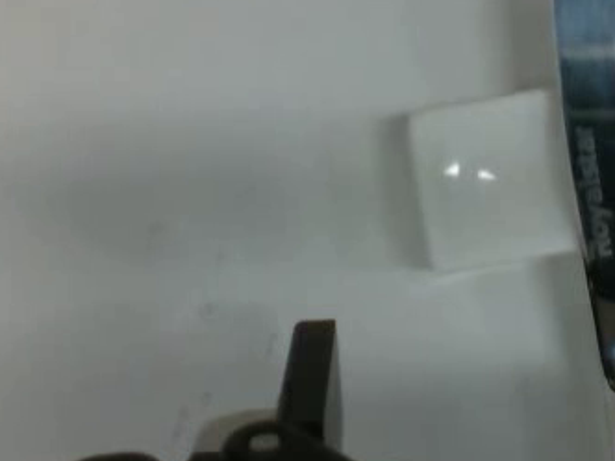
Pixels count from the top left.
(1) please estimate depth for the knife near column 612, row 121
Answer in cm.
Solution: 19.9 centimeters
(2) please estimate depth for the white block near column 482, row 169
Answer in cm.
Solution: 21.0 centimeters
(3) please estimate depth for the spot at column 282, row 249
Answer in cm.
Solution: 23.2 centimeters
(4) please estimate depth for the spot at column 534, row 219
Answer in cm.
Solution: 20.7 centimeters
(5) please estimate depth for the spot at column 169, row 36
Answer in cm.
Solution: 23.7 centimeters
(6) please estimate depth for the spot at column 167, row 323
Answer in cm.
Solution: 23.8 centimeters
